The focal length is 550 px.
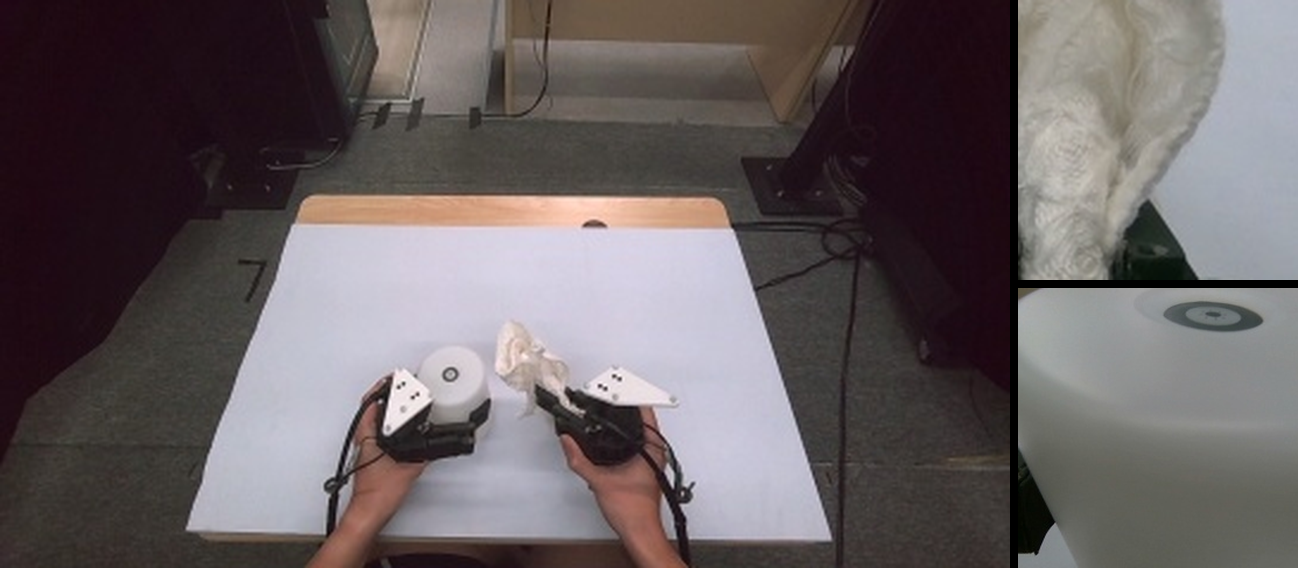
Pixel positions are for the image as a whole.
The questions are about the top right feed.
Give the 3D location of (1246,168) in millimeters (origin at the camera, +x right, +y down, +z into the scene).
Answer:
(35, 13, 249)

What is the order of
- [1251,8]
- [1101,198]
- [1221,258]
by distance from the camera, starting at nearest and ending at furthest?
[1101,198]
[1221,258]
[1251,8]

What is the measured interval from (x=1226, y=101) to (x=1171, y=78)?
0.192 m

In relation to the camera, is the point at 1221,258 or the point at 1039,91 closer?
the point at 1039,91

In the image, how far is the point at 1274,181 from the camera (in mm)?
244

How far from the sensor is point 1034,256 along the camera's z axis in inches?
3.11

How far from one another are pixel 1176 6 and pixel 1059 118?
1.02 inches

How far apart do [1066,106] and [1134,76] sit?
0.013 metres

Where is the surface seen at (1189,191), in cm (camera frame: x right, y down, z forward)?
(1.2, 2.2, 24.0)

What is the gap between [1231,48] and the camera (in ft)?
1.038

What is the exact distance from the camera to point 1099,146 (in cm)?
9.0

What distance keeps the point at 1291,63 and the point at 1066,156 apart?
0.766ft

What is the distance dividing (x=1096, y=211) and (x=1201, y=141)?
0.180 m

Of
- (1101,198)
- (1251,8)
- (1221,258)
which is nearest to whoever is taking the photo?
(1101,198)

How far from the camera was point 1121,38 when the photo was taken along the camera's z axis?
0.095m

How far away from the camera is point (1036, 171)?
3.38 inches

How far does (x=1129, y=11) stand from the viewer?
9.6 cm

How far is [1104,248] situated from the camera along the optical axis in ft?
0.274

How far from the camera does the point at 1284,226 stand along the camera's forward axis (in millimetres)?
226

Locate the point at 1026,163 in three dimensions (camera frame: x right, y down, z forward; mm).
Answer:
(-21, 4, 87)

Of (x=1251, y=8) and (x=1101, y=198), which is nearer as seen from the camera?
(x=1101, y=198)

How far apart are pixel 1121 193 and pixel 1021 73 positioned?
2.8 cm
